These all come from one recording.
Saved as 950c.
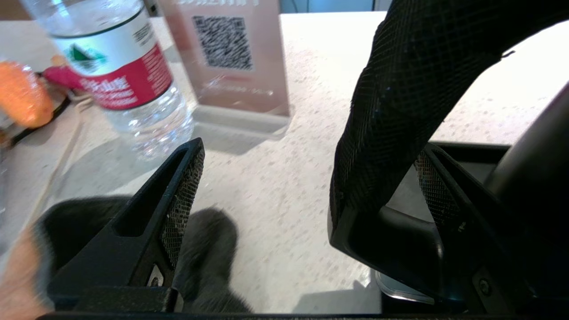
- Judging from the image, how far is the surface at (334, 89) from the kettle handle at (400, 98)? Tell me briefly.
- Roughly 255 millimetres.
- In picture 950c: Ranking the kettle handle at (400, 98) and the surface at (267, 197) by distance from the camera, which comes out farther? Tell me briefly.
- The surface at (267, 197), by depth.
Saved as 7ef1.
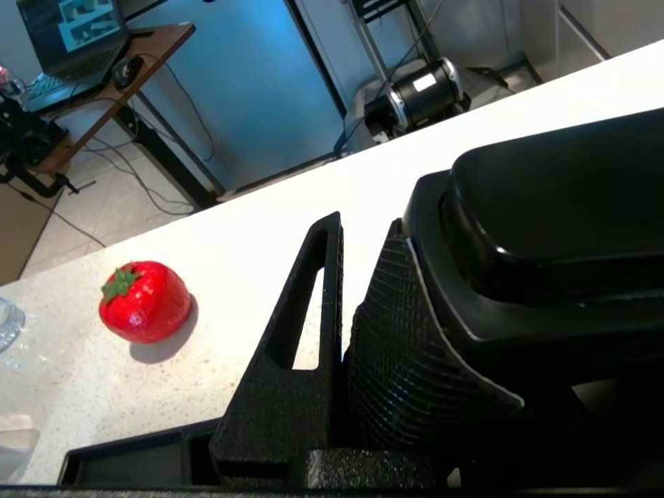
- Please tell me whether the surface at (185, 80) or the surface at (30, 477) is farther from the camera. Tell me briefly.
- It would be the surface at (185, 80).
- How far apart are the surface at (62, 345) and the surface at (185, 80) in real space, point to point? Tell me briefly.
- Roughly 1333 millimetres.
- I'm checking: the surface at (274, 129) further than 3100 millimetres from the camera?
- No
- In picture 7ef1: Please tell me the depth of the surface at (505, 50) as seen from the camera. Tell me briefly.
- Around 1570 millimetres.
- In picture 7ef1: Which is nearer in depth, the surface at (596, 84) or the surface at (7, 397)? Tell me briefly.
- The nearer one is the surface at (596, 84).
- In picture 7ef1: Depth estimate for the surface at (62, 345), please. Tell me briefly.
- Estimated at 496 millimetres.
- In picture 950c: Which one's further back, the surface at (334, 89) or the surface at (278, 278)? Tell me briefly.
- The surface at (334, 89), it's more distant.
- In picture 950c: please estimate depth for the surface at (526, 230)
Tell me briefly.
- 76 millimetres.
